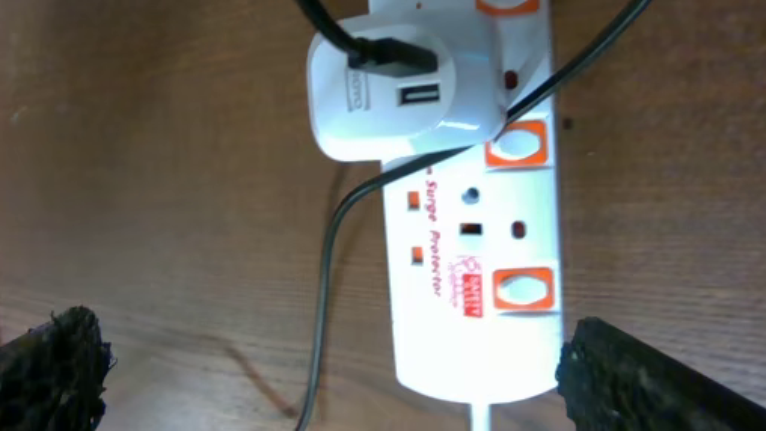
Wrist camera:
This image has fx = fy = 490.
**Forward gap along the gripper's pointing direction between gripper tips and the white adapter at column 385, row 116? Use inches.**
I'd say 3.2in.

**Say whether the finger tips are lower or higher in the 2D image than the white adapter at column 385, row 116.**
In the 2D image, the finger tips appear lower than the white adapter at column 385, row 116.

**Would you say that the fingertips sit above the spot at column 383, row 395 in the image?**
Yes.

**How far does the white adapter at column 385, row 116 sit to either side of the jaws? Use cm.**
Around 1.5cm right.

